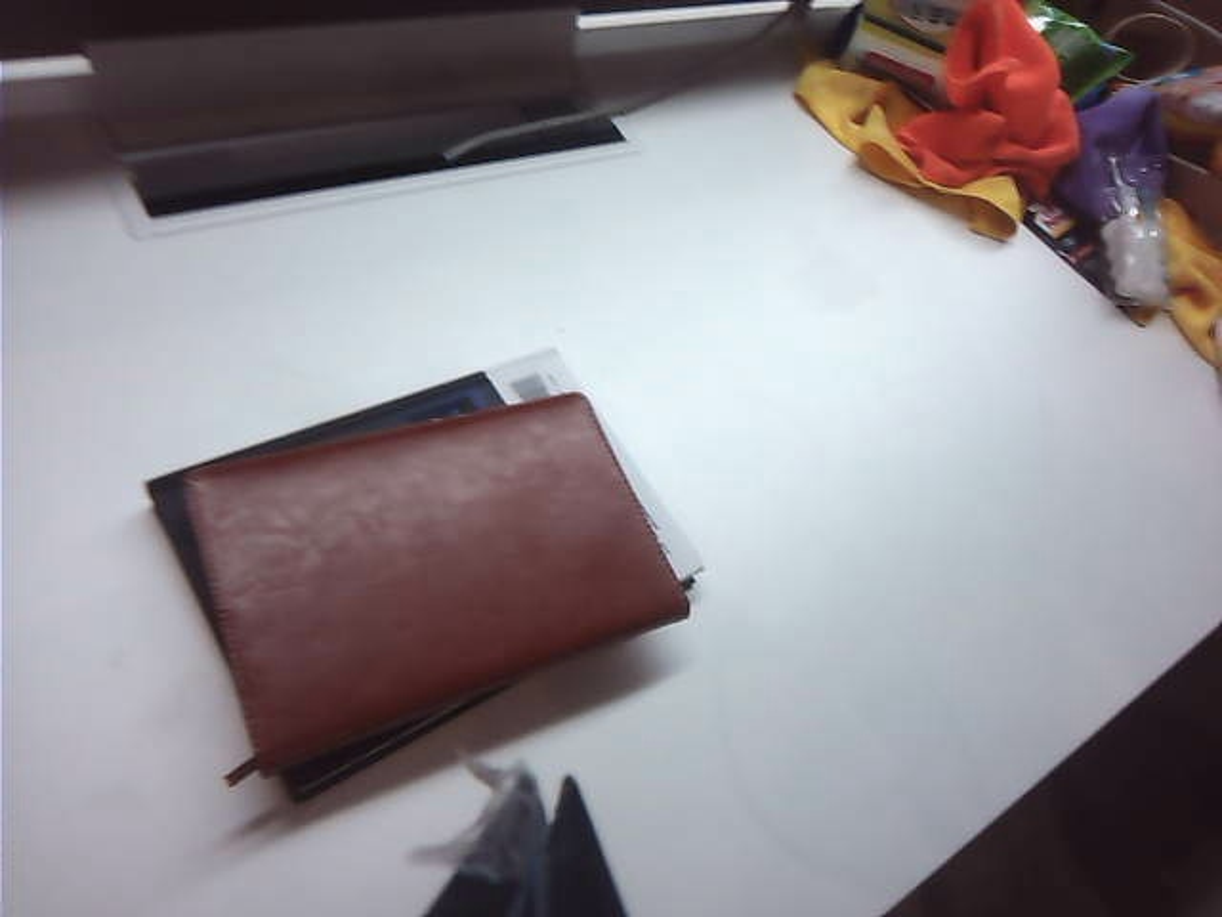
Operator: The red book located at (430, 562) — how long is it, in centimeters?
Robot: approximately 22.0 cm
Operator: How far away from the viewer does the black book located at (365, 419) sit, in centimeters?
Robot: approximately 49.4 cm
Operator: In the actual world, the black book located at (365, 419) is how far from the red book located at (430, 562), in centimeters?
Robot: approximately 10.8 cm
